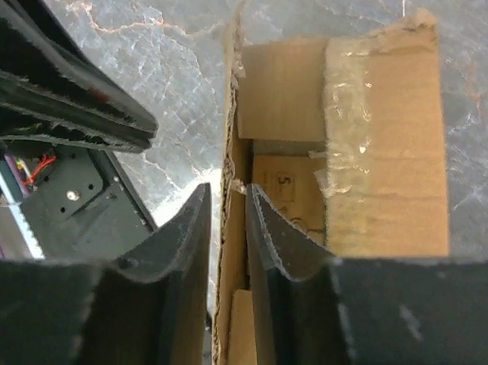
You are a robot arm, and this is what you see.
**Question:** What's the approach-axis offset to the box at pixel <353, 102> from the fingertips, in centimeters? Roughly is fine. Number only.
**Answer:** 6

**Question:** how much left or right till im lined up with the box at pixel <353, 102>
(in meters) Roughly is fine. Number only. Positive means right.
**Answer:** 0.06

